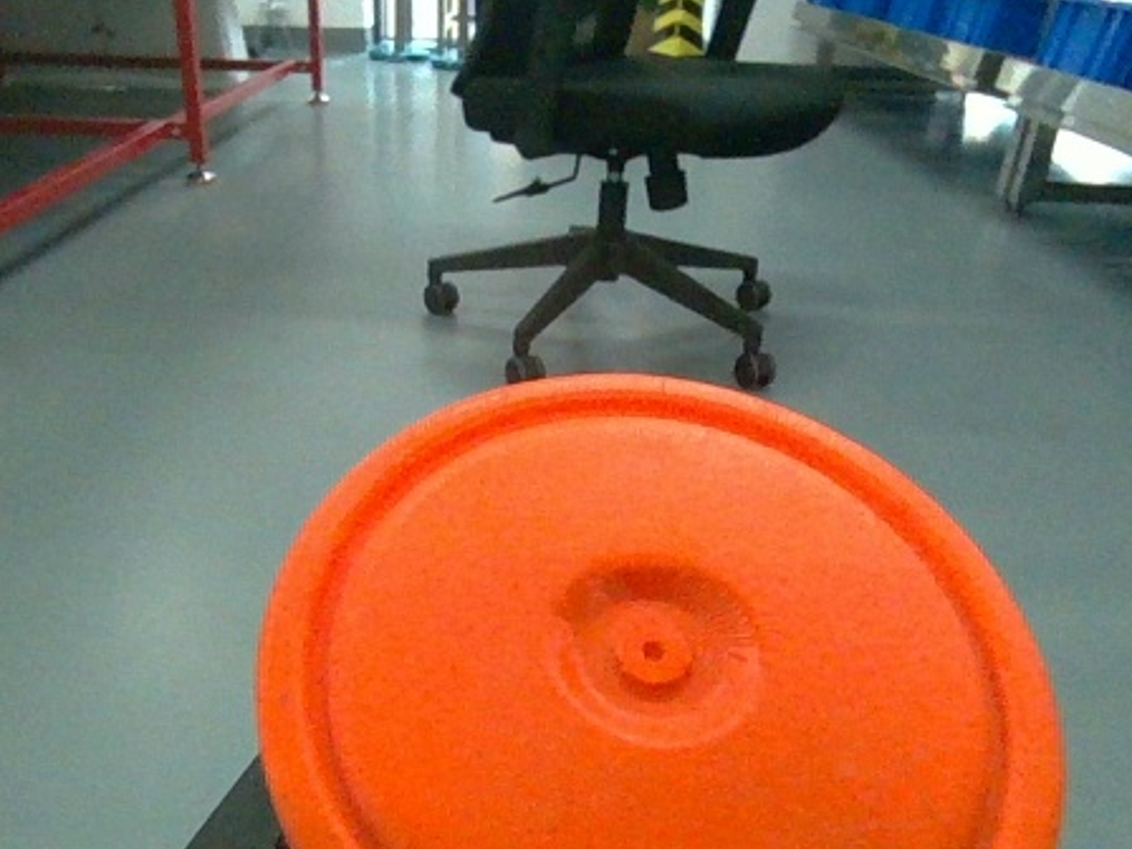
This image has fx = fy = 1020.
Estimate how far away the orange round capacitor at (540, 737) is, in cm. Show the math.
True span ≈ 5.0 cm
Endpoints: (258, 737), (1059, 737)
Span in pixels = 1059 − 258 = 801 px
Distance = focal length × true span ÷ span in pixels = 1020 × 5.0 ÷ 801 = 6.4 cm
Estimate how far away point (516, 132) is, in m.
1.479
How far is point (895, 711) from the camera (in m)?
0.063
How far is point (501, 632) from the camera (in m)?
0.064
